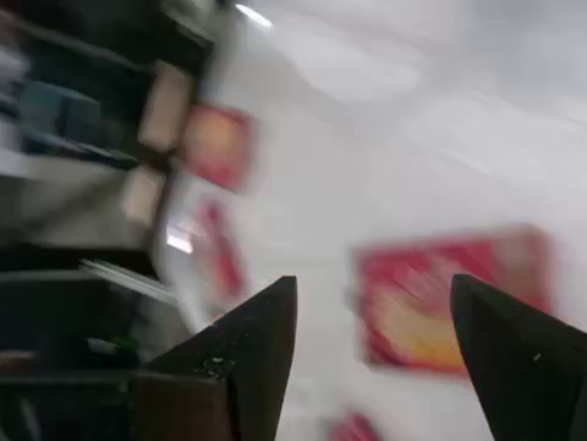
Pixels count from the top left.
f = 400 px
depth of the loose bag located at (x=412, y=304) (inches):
12.2
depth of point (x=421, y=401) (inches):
12.4
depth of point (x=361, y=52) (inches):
15.5
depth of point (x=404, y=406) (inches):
12.8
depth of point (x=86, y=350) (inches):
30.7
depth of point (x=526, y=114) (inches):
10.4
